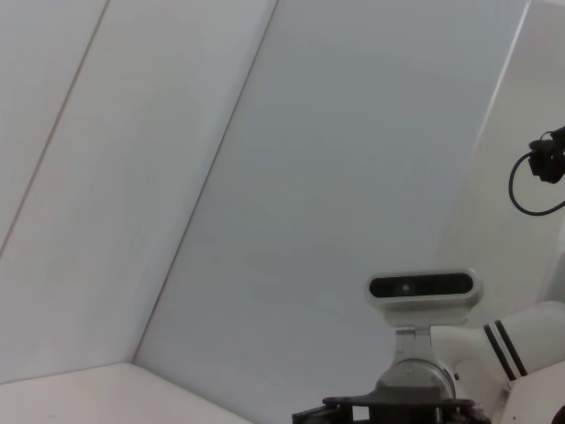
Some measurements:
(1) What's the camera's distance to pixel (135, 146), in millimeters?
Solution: Roughly 686 millimeters.
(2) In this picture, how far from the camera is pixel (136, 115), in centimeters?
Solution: Roughly 67 centimeters.
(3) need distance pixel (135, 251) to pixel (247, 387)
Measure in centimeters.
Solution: Roughly 25 centimeters.
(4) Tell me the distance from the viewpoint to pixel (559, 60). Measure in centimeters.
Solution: Roughly 203 centimeters.
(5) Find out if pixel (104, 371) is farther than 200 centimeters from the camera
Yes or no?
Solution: No.
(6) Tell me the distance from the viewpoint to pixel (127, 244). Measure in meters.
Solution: Roughly 0.74 meters.
